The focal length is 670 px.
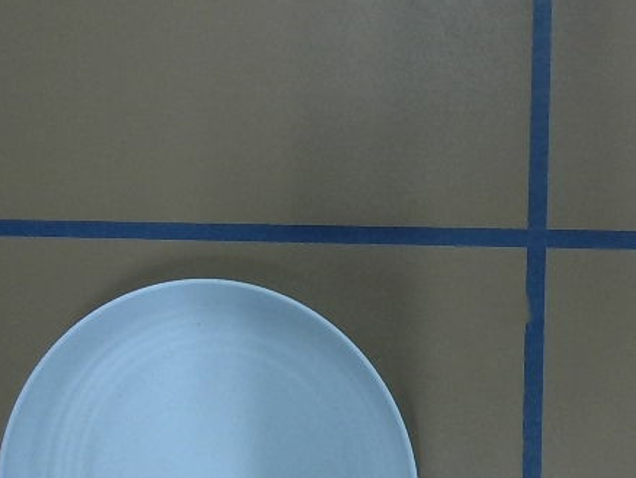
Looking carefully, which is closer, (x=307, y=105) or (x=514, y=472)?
(x=514, y=472)

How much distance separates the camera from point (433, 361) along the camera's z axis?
0.36 m

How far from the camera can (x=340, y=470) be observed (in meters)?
0.36

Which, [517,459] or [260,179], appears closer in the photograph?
[517,459]

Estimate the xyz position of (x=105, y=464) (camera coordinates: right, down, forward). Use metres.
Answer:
(-0.121, 0.128, 0.386)

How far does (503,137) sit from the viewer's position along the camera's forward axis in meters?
0.37

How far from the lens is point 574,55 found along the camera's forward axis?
365mm

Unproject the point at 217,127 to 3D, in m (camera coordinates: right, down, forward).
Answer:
(-0.058, -0.065, 0.399)

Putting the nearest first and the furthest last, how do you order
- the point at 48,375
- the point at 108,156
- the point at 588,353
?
the point at 588,353
the point at 48,375
the point at 108,156

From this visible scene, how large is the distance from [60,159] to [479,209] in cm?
25.0

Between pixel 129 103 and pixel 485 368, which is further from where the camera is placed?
pixel 129 103

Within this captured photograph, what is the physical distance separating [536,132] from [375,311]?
0.13 m

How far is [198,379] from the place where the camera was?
0.38m

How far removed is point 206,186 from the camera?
397mm

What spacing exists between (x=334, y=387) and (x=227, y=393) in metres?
0.06

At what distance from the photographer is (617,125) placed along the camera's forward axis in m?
0.36

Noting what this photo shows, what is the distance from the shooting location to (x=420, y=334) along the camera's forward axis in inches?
14.44

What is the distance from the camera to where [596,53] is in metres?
0.36

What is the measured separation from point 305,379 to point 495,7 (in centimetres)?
23.3

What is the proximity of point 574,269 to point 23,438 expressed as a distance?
31.7 cm

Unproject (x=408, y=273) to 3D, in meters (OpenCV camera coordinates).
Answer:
(0.051, 0.019, 0.371)

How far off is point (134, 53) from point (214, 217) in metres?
0.11

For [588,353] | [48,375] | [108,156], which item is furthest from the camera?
[108,156]
